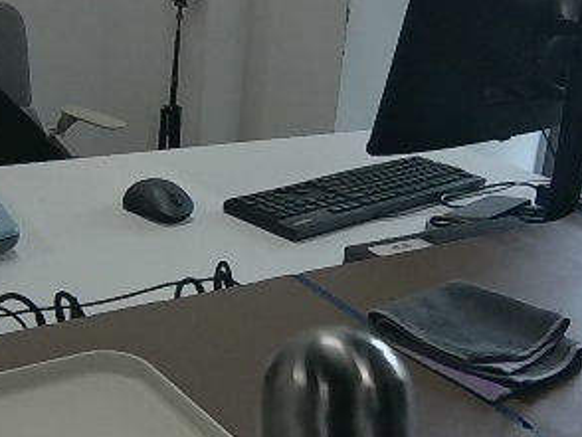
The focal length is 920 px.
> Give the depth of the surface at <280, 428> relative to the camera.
12.1 centimeters
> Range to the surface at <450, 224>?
116.0 centimeters
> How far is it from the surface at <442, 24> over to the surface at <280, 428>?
97.1 centimeters
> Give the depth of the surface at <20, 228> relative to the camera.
113.9 centimeters
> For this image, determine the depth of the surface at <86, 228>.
116.1 centimeters
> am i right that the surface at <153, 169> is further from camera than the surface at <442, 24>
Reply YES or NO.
YES
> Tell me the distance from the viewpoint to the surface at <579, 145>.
118.9 centimeters
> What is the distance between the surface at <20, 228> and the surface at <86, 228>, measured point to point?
8.0 centimeters
